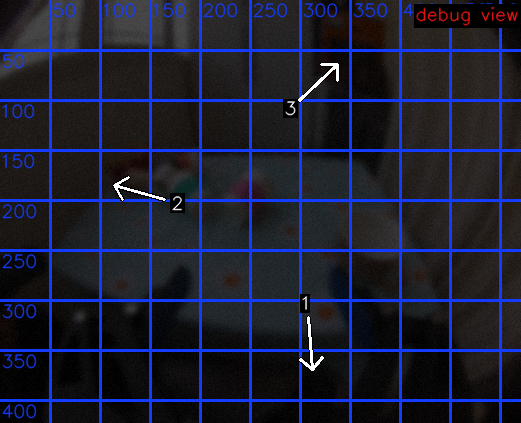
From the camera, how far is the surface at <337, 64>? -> Somewhere near 0.96 metres.
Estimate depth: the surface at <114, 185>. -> It's 0.52 metres away.
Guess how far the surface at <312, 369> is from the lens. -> It's 0.47 metres away.
